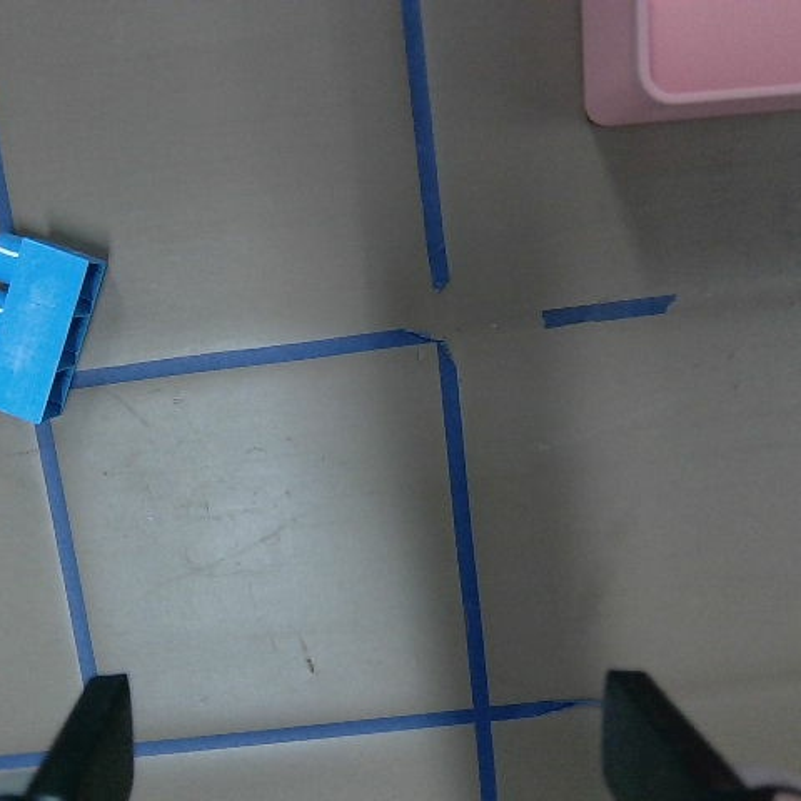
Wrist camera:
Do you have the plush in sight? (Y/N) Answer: N
